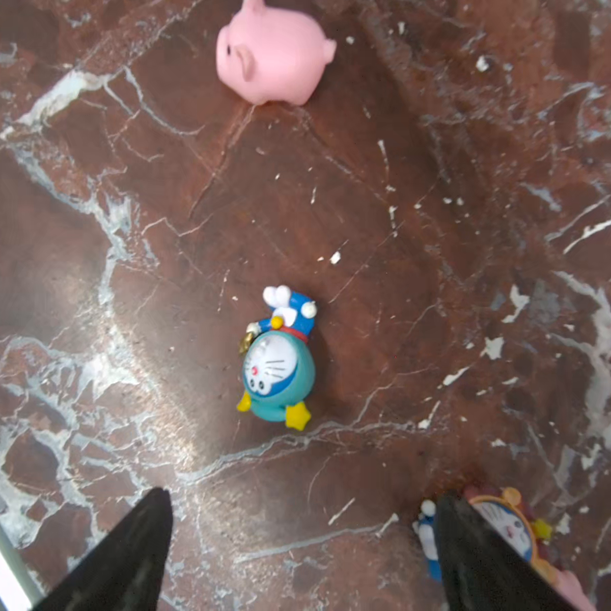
Estimate how far the orange-rimmed figurine at <510, 528> sits to the left or right of the gripper tips. -> Right by 8.3 cm
teleop check: sideways distance from claw to the blue figurine at <279, 360>? -> Left by 0.6 cm
Wrist camera view: which way, up or down, to aim the gripper at the orange-rimmed figurine at <510, 528>? -> Down
